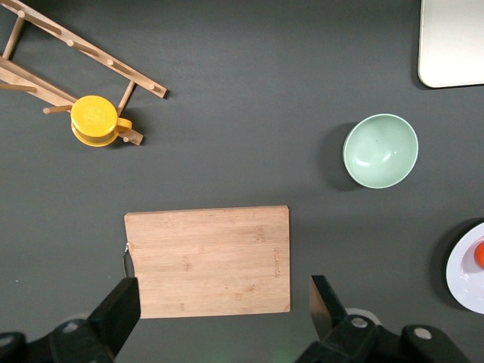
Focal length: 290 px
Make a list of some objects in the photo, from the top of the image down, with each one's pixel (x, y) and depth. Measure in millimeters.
- white plate: [451, 51]; 536 mm
- wooden mug rack: [16, 78]; 481 mm
- yellow mug: [95, 122]; 458 mm
- light green bowl: [381, 150]; 566 mm
- wooden cutting board: [230, 261]; 609 mm
- white plate: [464, 276]; 618 mm

